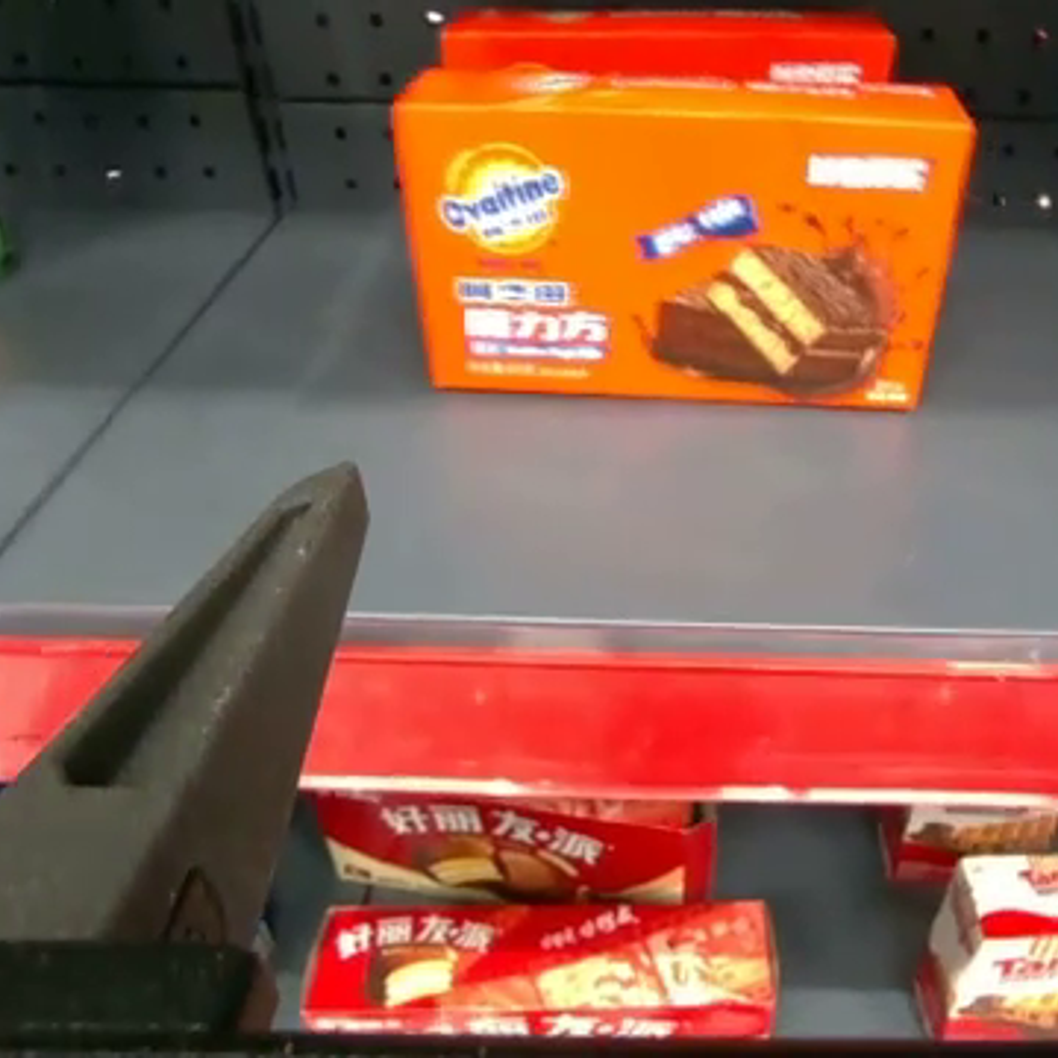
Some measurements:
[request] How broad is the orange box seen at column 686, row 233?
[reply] Something like 109 millimetres.
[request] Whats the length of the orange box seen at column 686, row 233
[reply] About 188 millimetres.
